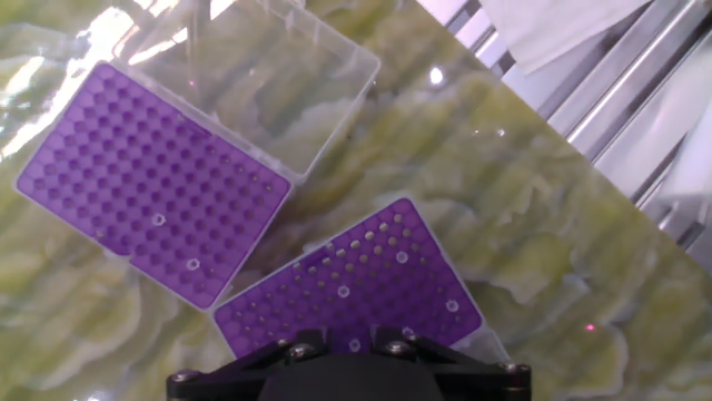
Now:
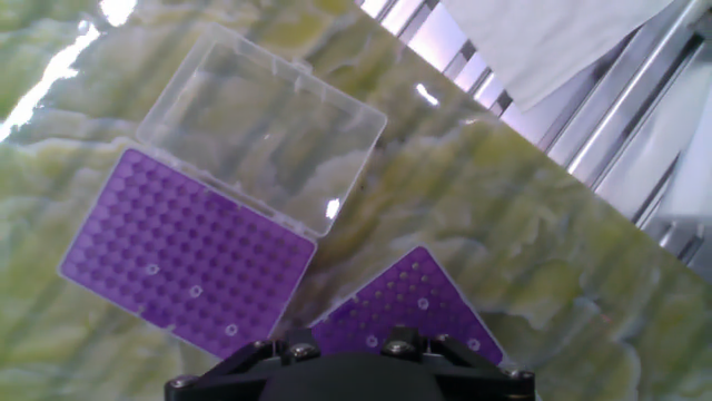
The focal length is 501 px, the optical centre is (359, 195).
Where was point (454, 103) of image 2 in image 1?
[454, 58]
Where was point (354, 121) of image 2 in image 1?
[346, 68]
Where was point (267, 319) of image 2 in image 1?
[233, 257]
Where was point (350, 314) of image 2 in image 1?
[323, 262]
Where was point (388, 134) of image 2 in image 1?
[382, 85]
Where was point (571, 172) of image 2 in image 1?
[570, 142]
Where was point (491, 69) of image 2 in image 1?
[495, 28]
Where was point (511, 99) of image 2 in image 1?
[513, 61]
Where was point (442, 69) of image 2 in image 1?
[444, 23]
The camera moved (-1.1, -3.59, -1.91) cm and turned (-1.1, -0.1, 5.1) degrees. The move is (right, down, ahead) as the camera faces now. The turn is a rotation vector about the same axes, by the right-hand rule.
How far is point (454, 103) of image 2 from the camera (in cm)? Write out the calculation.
Same point in image 1: (454, 58)
Lens distortion: small
With the camera's turn undone = (454, 58) rotated by (1.1, 0.1, -5.1) degrees = (442, 40)
Disparity in y = 40 − 103 = -63 px
Pixels from centre = 40 − 195 = -155 px
Depth = (focal length × move down − pixels from centre × move ahead) / disparity = (501 × (-3.59) − (-155) × (-1.91)) / (-63) = (-1798.59 − 296.05) / (-63) = -2094.64 / (-63) = 33.2 cm
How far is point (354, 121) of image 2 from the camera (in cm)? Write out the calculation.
Same point in image 1: (346, 68)
Lens distortion: small
With the camera's turn undone = (346, 68) rotated by (1.1, 0.1, -5.1) degrees = (335, 59)
Disparity in y = 59 − 121 = -62 px
Pixels from centre = 59 − 195 = -136 px
Depth = (focal length × move down − pixels from centre × move ahead) / disparity = (501 × (-3.59) − (-136) × (-1.91)) / (-62) = (-1798.59 − 259.76) / (-62) = -2058.35 / (-62) = 33.2 cm
